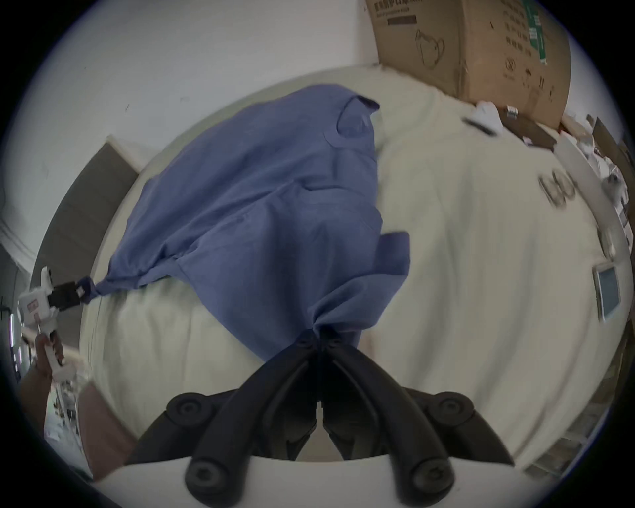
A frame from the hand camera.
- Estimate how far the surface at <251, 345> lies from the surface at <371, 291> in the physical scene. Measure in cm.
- It comes to 9.5 centimetres.
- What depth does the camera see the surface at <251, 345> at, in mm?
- I'd say 125 millimetres.
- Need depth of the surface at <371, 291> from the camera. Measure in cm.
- About 11.4 centimetres.
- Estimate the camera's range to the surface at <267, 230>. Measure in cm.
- The camera is 15.2 centimetres from the surface at <267, 230>.
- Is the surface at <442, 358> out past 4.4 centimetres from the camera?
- yes
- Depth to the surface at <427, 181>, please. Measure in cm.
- The camera is 15.5 centimetres from the surface at <427, 181>.
